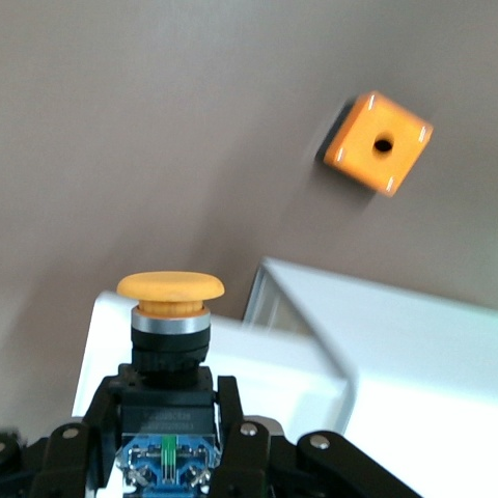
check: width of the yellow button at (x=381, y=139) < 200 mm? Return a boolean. True
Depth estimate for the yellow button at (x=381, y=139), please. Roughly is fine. Maybe 0.42 m.
